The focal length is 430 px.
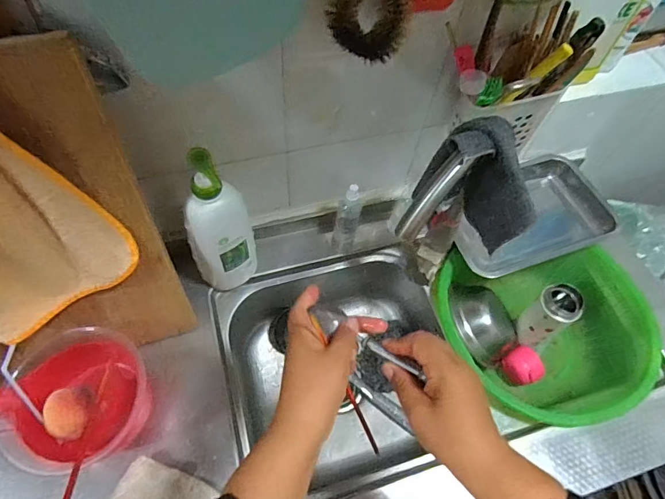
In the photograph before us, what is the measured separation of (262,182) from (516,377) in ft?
1.814

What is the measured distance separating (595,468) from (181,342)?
0.643 meters

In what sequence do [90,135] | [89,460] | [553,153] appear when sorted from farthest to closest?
1. [553,153]
2. [89,460]
3. [90,135]

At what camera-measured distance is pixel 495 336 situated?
72.2 centimetres

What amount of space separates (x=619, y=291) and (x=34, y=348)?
0.923 metres

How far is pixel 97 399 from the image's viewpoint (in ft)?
1.879

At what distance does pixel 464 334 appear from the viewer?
0.725m

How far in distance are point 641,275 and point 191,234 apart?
0.795 metres

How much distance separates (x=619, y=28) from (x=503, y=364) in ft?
1.874

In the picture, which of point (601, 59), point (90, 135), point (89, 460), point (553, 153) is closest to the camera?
point (90, 135)

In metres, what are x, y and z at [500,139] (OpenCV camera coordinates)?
(0.168, -0.109, 0.428)

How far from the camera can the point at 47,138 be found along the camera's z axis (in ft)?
1.316

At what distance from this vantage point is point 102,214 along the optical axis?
0.472 meters

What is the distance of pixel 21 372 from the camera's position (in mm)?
526

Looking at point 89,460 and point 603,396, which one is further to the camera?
point 603,396

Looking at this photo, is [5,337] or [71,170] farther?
[5,337]

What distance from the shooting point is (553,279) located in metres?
0.860

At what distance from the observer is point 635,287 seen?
0.765 m

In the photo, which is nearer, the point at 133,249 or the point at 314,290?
the point at 314,290

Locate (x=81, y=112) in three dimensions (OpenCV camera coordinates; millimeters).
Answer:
(-234, -127, 400)

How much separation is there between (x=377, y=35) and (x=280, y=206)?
14.31 inches

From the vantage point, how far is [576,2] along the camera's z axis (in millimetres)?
535

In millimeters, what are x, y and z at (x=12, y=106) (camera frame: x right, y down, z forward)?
(-279, -124, 374)
